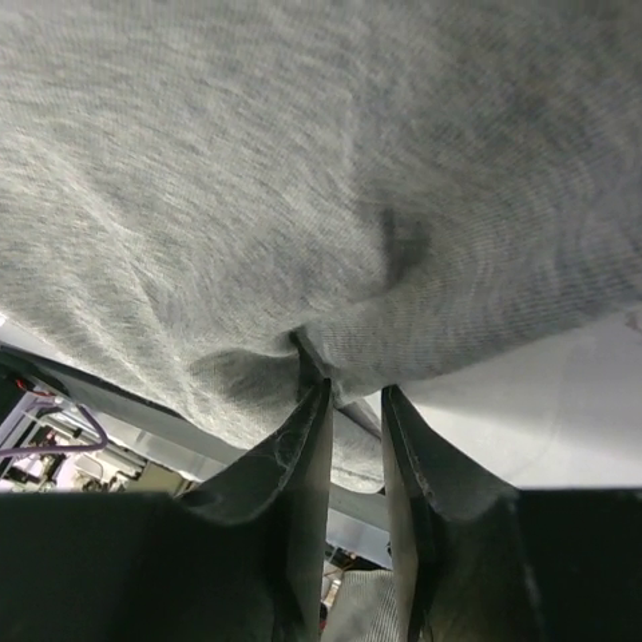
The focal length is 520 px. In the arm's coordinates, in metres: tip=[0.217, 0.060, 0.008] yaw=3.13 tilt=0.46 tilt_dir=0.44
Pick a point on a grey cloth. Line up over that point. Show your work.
Grey cloth: at (339, 173)
Spot straight below the gripper: (356, 395)
Offset right in the picture ≈ -0.002 m
Offset up in the picture ≈ 0.085 m
Picture right, in the arm's axes = (cos(yaw), sin(yaw)) = (cos(3.13), sin(3.13)) = (-1.000, 0.012)
Picture up, in the arm's axes = (-sin(yaw), cos(yaw)) = (-0.012, -1.000)
Move = offset right × picture right + offset up × picture up = -0.002 × (-1.000, 0.012) + 0.085 × (-0.012, -1.000) = (0.001, -0.085) m
Goal = tip + move = (0.217, 0.060) + (0.001, -0.085) = (0.218, -0.025) m
Distance to move = √(0.001² + (-0.085)²) = 0.085 m
Lined up before the move (within 0.02 m)? 0.085 ≥ 0.02, so no
